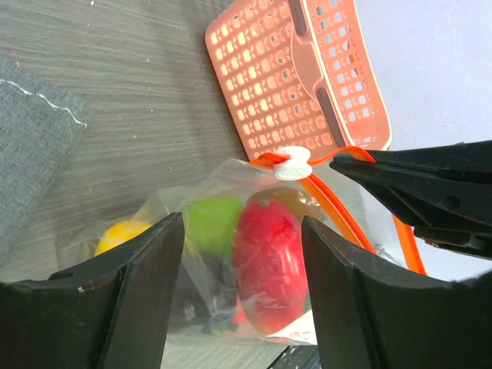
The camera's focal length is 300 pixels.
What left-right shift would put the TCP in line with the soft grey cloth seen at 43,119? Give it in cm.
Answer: 17.0 cm to the left
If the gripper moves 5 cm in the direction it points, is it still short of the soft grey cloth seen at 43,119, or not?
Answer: yes
